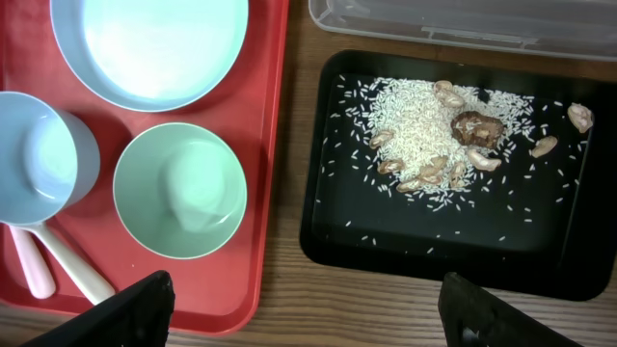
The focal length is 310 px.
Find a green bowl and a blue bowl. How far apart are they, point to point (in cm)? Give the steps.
Green bowl: at (180, 189), depth ≈ 31.5 cm
Blue bowl: at (40, 158), depth ≈ 32.0 cm
Difference across the image ≈ 15.2 cm
Depth difference = 32.0 - 31.5 = 0.5 cm
Straight-line distance = √(difference across the image² + depth difference²) = √(15.2² + 0.5²) = 15.2 cm
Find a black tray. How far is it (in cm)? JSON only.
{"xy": [328, 231], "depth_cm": 31.1}
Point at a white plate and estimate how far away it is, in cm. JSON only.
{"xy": [149, 48], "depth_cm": 30.3}
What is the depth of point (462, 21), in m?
0.28
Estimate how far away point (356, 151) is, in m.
0.30
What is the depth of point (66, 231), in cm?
32.9
